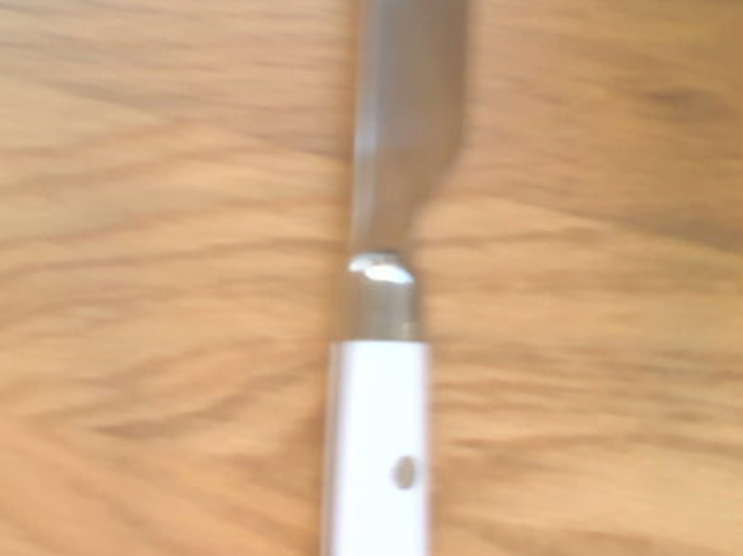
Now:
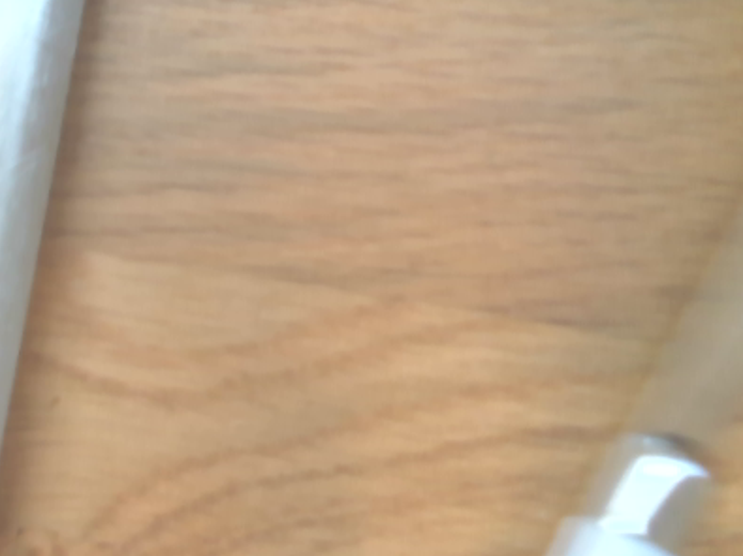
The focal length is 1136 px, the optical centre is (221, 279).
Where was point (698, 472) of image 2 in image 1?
[406, 278]
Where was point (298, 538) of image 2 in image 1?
[76, 314]
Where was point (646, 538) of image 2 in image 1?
[360, 332]
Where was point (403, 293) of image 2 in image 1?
[187, 117]
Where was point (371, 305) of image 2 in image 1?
[158, 124]
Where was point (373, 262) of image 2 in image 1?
[164, 87]
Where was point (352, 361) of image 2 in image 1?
[137, 171]
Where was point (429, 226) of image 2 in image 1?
[215, 62]
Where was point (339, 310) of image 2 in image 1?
[130, 127]
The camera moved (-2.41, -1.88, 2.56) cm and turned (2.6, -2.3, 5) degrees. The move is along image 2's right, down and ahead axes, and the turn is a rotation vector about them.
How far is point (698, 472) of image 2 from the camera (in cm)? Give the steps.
In image 1: (406, 278)
Lens distortion: small
Corrected for the turn = (406, 278) rotated by (-2.6, 2.3, -5) degrees = (455, 311)
Disparity in x = 455 - 698 = -243 px
Pixels from centre = 455 - 221 = 234 px
Depth = (focal length * move right - pixels from centre * move ahead) / disparity = (1136 * (-2.41) - 234 * 2.56) / (-243) = (-2737.76 - 599.04) / (-243) = -3336.8 / (-243) = 13.7 cm
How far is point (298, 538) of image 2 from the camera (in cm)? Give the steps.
In image 1: (76, 314)
Lens distortion: small
Corrected for the turn = (76, 314) rotated by (-2.6, 2.3, -5) degrees = (128, 376)
Disparity in x = 128 - 298 = -170 px
Pixels from centre = 128 - 221 = -93 px
Depth = (focal length * move right - pixels from centre * move ahead) / disparity = (1136 * (-2.41) - (-93) * 2.56) / (-170) = (-2737.76 - (-238.08)) / (-170) = -2499.68 / (-170) = 14.7 cm
